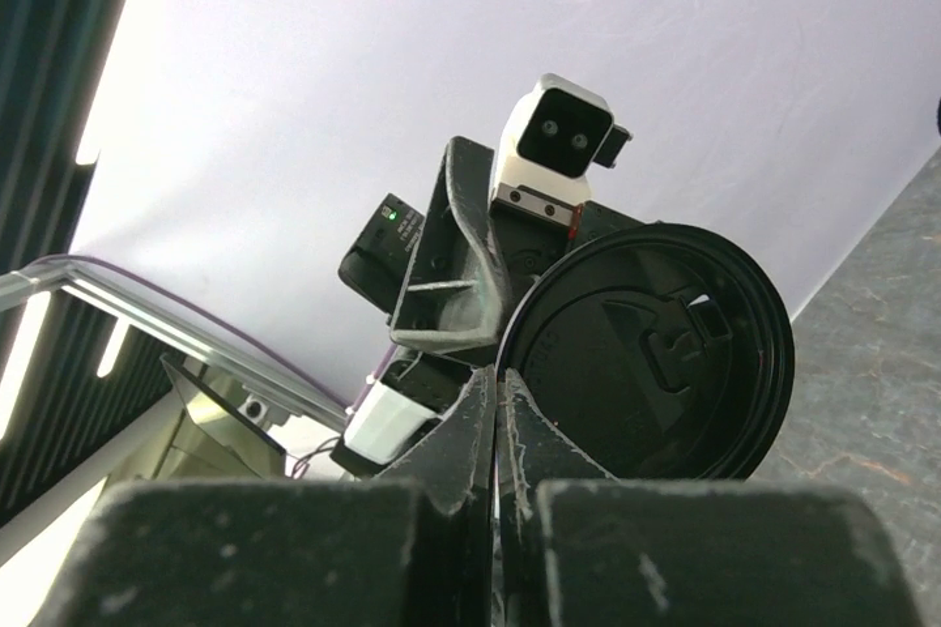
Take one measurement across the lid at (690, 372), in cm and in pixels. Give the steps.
Physical size ≈ 8.6 cm
Opposite edges: (557, 262), (771, 440)
Size in the image = √((771 - 557)² + (440 - 262)²) = 278 px
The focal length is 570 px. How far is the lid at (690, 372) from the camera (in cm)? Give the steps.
Distance from the camera = focal length × physical size / size in the image = 570 × 8.6 / 278 = 17.6 cm
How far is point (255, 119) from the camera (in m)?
0.759
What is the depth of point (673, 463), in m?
0.179
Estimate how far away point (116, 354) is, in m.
4.009
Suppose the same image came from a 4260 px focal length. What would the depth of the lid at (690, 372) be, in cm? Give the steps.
Distance from the camera = focal length × physical size / size in the image = 4260 × 8.6 / 278 = 131.8 cm
